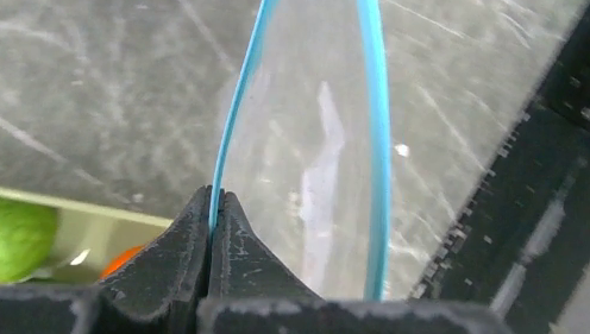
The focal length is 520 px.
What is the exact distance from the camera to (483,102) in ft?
1.58

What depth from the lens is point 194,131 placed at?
465 mm

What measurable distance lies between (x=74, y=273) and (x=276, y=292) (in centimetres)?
43.4

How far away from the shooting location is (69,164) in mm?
458

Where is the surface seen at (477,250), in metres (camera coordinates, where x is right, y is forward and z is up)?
(0.160, 0.479, -0.073)

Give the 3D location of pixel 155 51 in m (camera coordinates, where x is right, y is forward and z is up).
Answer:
(-0.131, 0.463, 0.108)

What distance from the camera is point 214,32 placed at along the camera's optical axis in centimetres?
46.6

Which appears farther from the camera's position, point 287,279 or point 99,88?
point 99,88

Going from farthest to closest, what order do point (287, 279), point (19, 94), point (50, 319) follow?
point (19, 94) > point (287, 279) > point (50, 319)

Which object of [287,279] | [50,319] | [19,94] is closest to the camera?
[50,319]

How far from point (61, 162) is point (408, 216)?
322 mm

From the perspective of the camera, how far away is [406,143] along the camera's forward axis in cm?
47.7

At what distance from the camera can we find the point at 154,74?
0.46 meters

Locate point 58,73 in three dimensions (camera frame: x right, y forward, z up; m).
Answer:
(-0.222, 0.457, 0.088)

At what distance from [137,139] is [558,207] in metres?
0.38

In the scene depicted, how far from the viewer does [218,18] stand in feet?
1.53

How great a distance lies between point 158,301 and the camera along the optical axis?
7.3 centimetres

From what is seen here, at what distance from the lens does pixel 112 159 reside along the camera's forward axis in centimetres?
46.1

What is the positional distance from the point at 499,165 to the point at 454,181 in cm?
4.1

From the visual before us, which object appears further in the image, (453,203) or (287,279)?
(453,203)

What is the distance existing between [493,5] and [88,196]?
0.41 m

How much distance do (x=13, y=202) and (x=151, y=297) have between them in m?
0.39

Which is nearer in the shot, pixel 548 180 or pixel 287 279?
pixel 287 279
